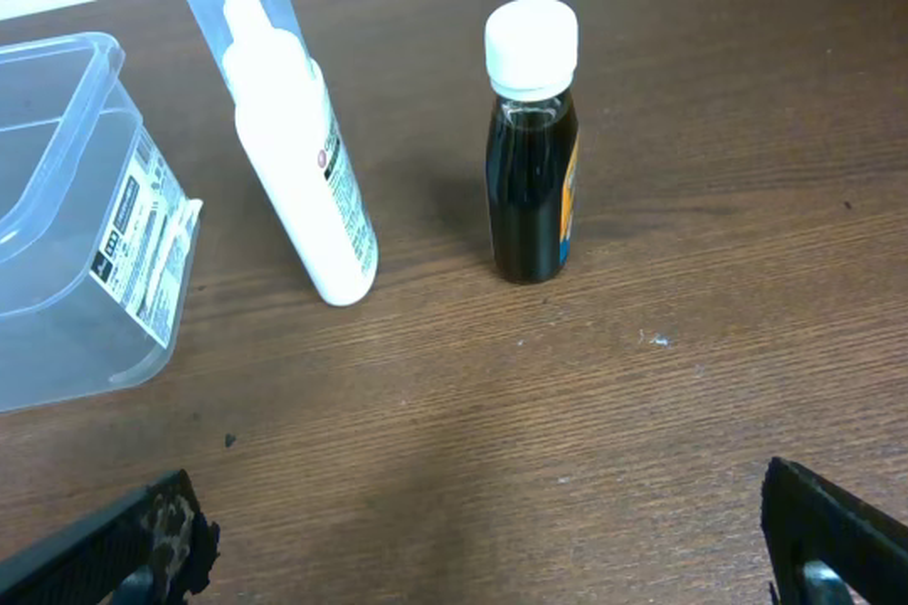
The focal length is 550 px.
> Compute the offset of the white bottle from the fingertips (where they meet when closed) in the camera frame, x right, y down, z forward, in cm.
[-5.8, -9.6, 8.7]
